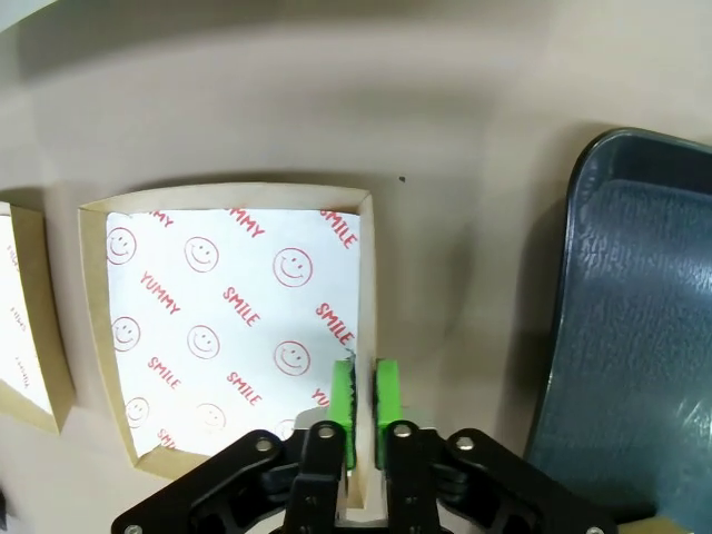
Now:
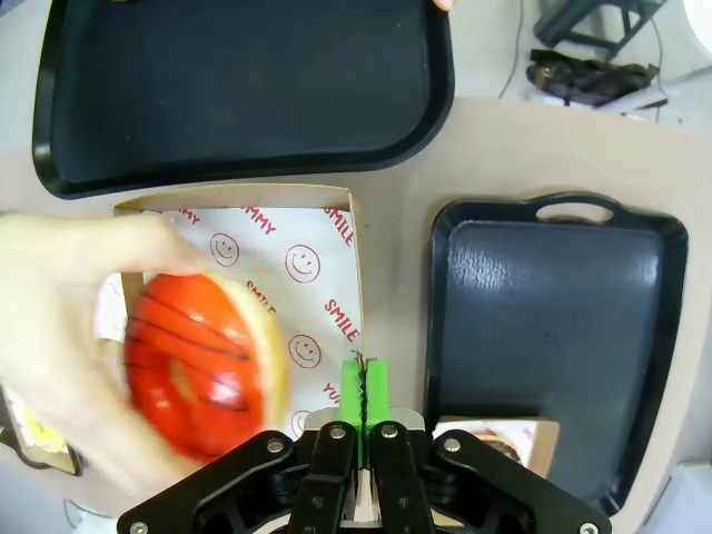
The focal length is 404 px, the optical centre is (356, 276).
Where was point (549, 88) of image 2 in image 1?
hidden
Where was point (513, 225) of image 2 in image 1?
[690, 196]
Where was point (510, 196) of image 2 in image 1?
[682, 139]
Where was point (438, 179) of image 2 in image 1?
[560, 85]
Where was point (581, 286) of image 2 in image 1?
out of view
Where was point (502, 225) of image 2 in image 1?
[673, 194]
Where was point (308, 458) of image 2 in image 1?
on the gripper
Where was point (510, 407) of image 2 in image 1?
[624, 510]
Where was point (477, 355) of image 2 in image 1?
[599, 442]
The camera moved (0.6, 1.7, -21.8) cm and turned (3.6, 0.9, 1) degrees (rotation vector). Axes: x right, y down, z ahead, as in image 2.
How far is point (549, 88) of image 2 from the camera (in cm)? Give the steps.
Same point in image 1: hidden, so can't triangulate
Depth ≈ 105.7 cm
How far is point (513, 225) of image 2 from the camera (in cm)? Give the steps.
Same point in image 1: (690, 196)
Lens distortion: too large to triangulate
Depth ≈ 36.6 cm
